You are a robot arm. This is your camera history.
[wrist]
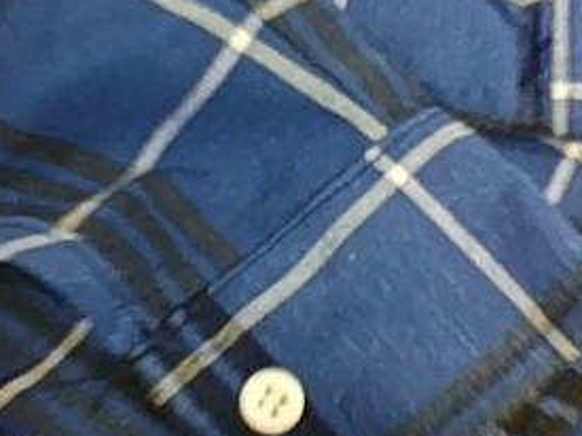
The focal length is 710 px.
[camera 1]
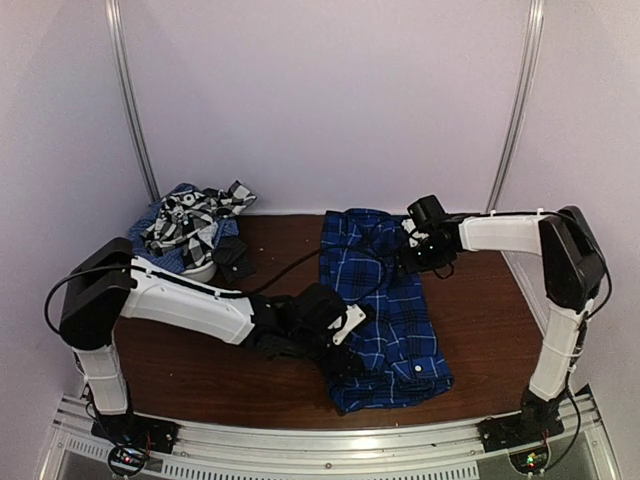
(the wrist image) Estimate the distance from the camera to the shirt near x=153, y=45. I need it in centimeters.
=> 13.6
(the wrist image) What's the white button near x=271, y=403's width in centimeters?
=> 1.2
